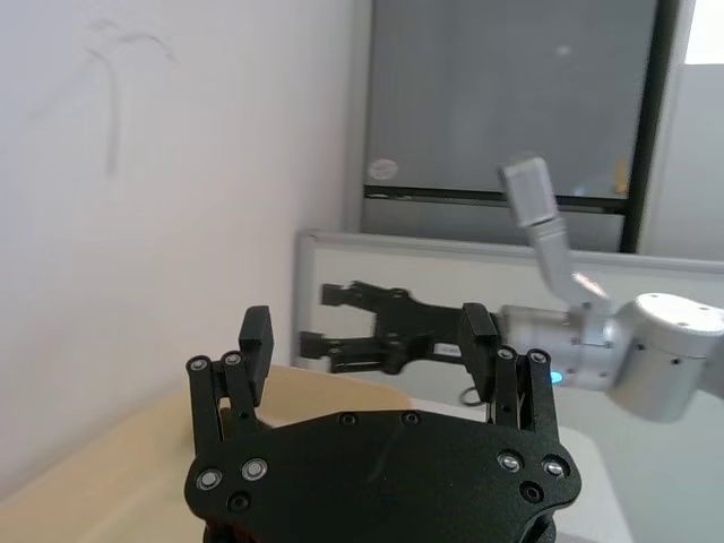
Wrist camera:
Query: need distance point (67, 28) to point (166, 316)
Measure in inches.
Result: Approximately 11.5 in
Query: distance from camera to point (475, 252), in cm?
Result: Approximately 77.3 cm
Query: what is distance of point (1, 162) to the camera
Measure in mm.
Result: Approximately 326 mm
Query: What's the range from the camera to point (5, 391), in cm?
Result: Approximately 34.5 cm
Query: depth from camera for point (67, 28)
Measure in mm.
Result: Approximately 362 mm
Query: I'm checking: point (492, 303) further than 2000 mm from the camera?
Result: Nope
